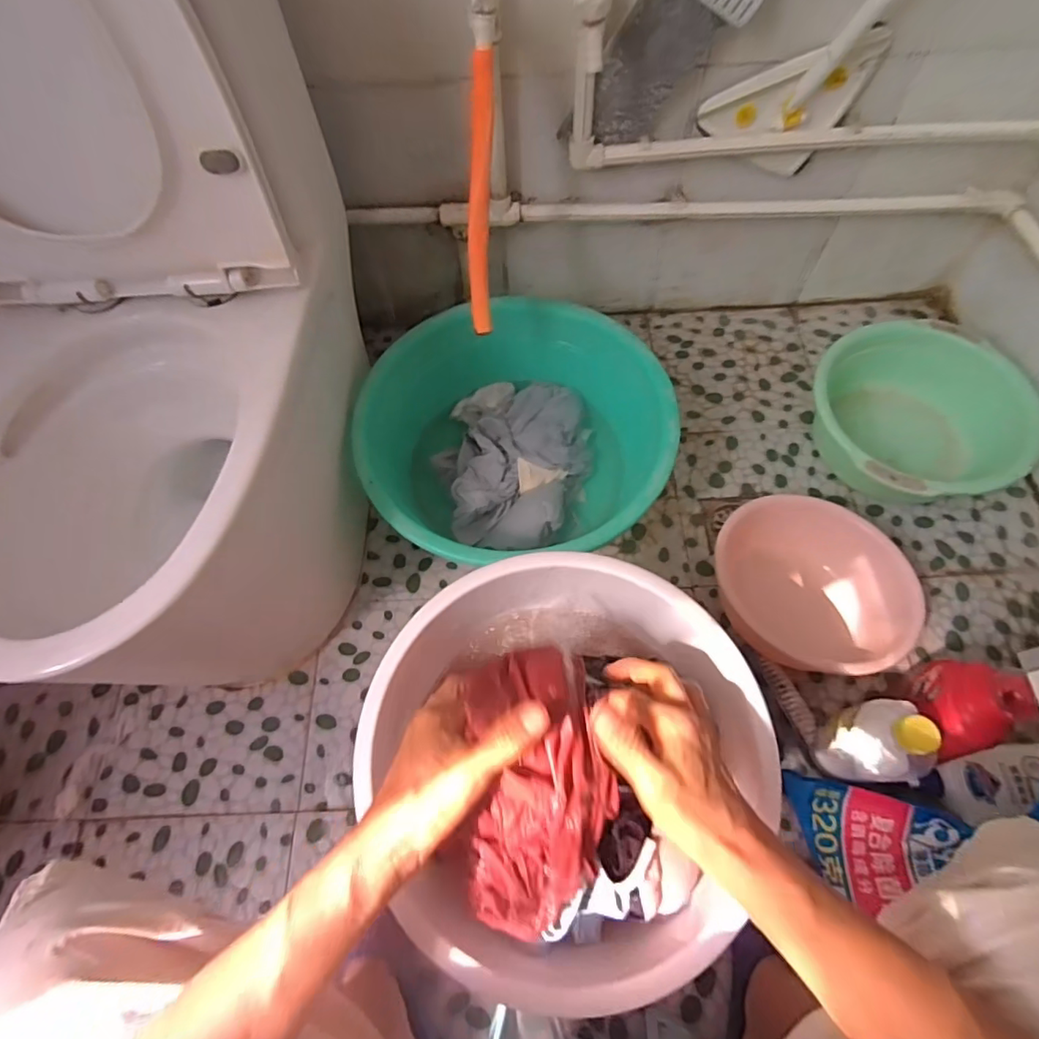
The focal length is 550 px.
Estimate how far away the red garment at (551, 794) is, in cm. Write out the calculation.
Endpoints: (544, 646), (542, 938)
Actual size ≈ 20.5 cm
Apparent size = √((544 − 542)² + (938 − 646)²) = 292 px
Depth = focal length × actual size ÷ apparent size = 550 × 20.5 ÷ 292 = 38.6 cm
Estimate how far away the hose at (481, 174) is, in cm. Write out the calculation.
Endpoints: (481, 47), (479, 334)
Actual size ≈ 37.2 cm
Apparent size = √((481 − 479)² + (334 − 47)²) = 287 px
Depth = focal length × actual size ÷ apparent size = 550 × 37.2 ÷ 287 = 71.3 cm
